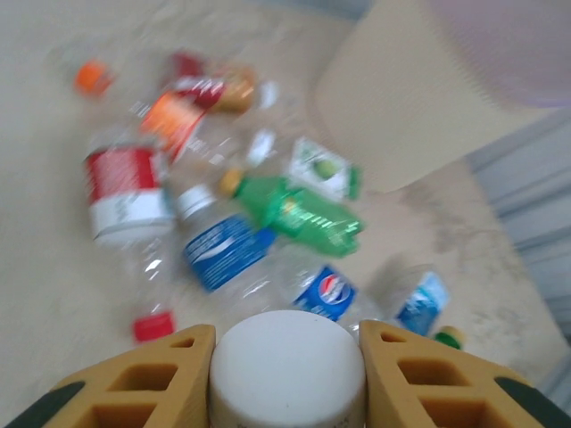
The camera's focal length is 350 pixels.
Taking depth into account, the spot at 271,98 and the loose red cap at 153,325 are 29.3 cm apart.
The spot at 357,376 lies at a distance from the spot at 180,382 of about 3.6 cm.
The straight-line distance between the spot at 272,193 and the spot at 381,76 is 19.4 cm.
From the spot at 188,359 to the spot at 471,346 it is 51.4 cm.
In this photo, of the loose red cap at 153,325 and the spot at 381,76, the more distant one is the spot at 381,76.
